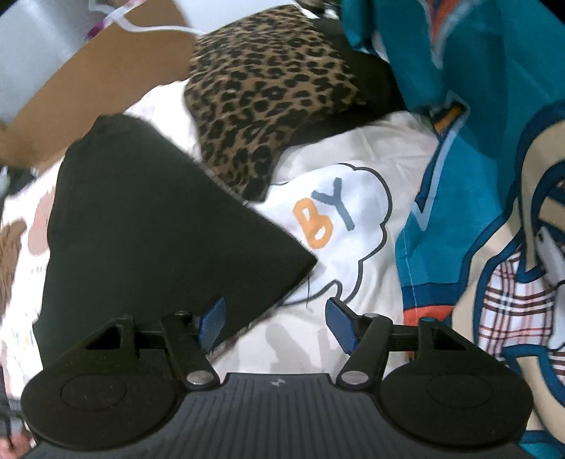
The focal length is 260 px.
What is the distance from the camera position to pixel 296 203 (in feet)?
0.81

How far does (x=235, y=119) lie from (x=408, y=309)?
25.1cm

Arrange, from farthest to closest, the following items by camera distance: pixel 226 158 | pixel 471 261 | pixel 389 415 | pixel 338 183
pixel 226 158
pixel 338 183
pixel 471 261
pixel 389 415

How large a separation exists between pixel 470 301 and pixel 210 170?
29.4 cm

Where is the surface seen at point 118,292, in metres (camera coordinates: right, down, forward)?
(-0.179, 0.059, 0.251)

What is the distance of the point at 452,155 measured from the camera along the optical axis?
0.21 metres

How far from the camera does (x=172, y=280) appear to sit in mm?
237

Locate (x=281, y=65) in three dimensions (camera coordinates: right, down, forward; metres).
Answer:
(0.003, -0.204, 0.262)

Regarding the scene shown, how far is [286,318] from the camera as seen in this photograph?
0.690 ft

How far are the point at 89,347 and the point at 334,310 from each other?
10.1cm

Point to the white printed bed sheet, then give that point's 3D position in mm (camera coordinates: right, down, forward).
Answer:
[353, 219], at (67, -18, 233)

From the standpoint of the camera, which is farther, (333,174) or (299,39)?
(299,39)

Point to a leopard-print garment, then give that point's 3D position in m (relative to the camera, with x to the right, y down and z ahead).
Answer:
(268, 92), at (-0.012, -0.159, 0.254)

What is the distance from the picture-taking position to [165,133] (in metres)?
0.37

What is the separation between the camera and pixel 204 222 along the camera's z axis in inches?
9.80

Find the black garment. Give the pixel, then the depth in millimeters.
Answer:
(148, 226), 270 millimeters

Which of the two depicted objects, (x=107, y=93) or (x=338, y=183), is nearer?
(x=338, y=183)

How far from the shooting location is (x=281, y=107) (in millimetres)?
249

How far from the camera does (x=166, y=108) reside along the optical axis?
1.288 feet

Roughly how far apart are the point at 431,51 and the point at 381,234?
6.90 inches
